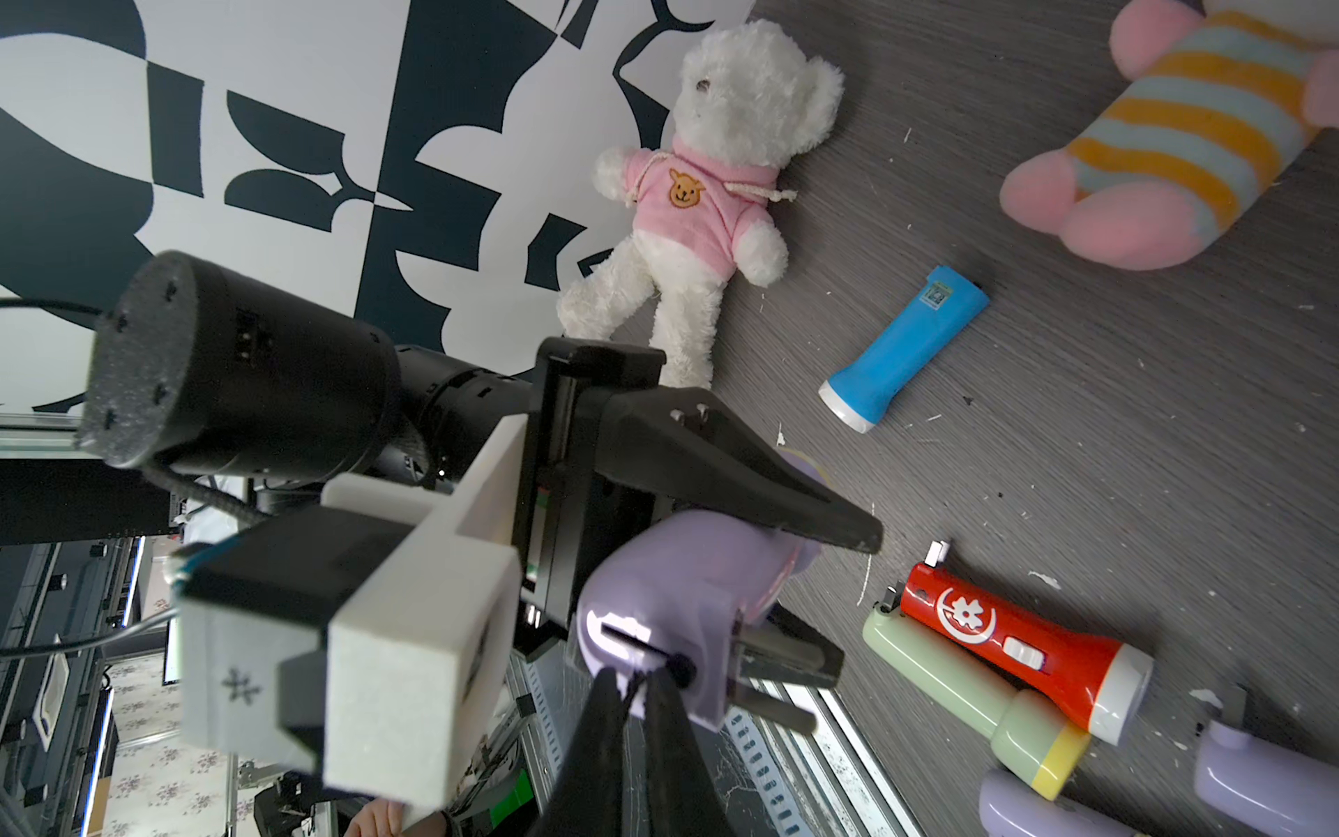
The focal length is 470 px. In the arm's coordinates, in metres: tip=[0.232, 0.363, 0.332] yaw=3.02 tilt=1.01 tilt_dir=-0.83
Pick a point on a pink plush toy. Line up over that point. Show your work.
Pink plush toy: at (1201, 129)
Going straight down, the gripper lands at: (647, 689)
Error right in the image ~ 0.084 m
Error up in the image ~ 0.185 m
Image right, in the arm's axes = (cos(yaw), sin(yaw)) = (cos(3.02), sin(3.02)) = (-0.993, 0.121)
Image up, in the arm's axes = (-sin(yaw), cos(yaw)) = (-0.121, -0.993)
Move = error right * image right + error up * image up = 0.084 * (-0.993, 0.121) + 0.185 * (-0.121, -0.993) = (-0.106, -0.174) m
New position = tip + move = (0.232, 0.363) + (-0.106, -0.174) = (0.126, 0.189) m
Distance to move = sqrt((-0.106)**2 + (-0.174)**2) = 0.204 m
Lined up to begin with (within 0.02 m)? 0.204 >= 0.02, so no
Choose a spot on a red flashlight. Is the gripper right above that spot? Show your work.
Red flashlight: at (1090, 672)
Going straight down, the gripper lands at: (647, 689)
Error right in the image ~ 0.026 m
Error up in the image ~ -0.049 m (as if seen from straight overhead; perspective puts the point's pixel above the landing spot)
Image right, in the arm's axes = (cos(yaw), sin(yaw)) = (cos(3.02), sin(3.02)) = (-0.993, 0.121)
Image up, in the arm's axes = (-sin(yaw), cos(yaw)) = (-0.121, -0.993)
Move = error right * image right + error up * image up = 0.026 * (-0.993, 0.121) + (-0.049) * (-0.121, -0.993) = (-0.020, 0.052) m
New position = tip + move = (0.232, 0.363) + (-0.020, 0.052) = (0.212, 0.415) m
Distance to move = sqrt((-0.020)**2 + 0.052**2) = 0.056 m
Lined up (within 0.02 m)? 0.056 >= 0.02, so no
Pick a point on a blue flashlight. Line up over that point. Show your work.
Blue flashlight: at (858, 393)
Going straight down, the gripper lands at: (647, 689)
Error right in the image ~ -0.087 m (as if seen from straight overhead; perspective puts the point's pixel right of the landing spot)
Error up in the image ~ 0.102 m
Image right, in the arm's axes = (cos(yaw), sin(yaw)) = (cos(3.02), sin(3.02)) = (-0.993, 0.121)
Image up, in the arm's axes = (-sin(yaw), cos(yaw)) = (-0.121, -0.993)
Move = error right * image right + error up * image up = -0.087 * (-0.993, 0.121) + 0.102 * (-0.121, -0.993) = (0.074, -0.112) m
New position = tip + move = (0.232, 0.363) + (0.074, -0.112) = (0.306, 0.251) m
Distance to move = sqrt(0.074**2 + (-0.112)**2) = 0.134 m
Lined up to begin with (within 0.02 m)? 0.134 >= 0.02, so no
